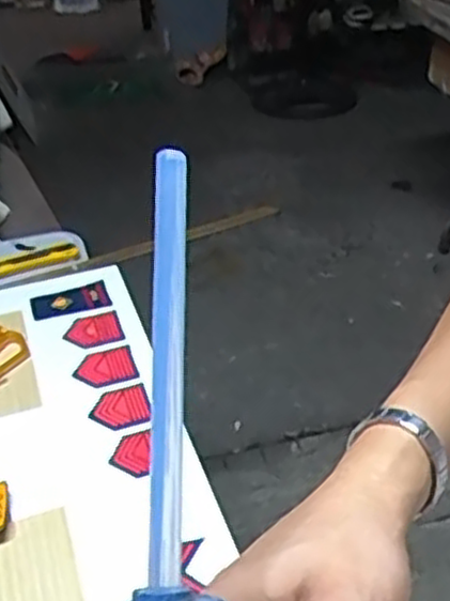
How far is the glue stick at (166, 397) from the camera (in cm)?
27.8
